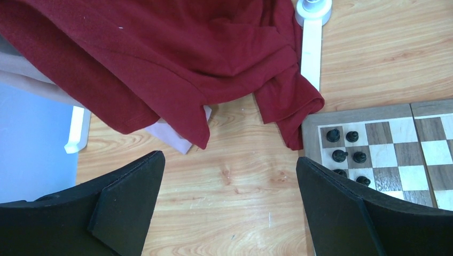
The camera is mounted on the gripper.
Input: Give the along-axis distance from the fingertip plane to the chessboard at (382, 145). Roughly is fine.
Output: About 10 cm along the axis.
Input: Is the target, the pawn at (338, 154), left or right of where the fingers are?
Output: The pawn at (338, 154)? right.
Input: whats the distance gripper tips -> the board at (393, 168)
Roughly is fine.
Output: Around 26 cm, I'd say.
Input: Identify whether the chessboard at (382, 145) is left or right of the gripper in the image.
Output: It's right for the chessboard at (382, 145).
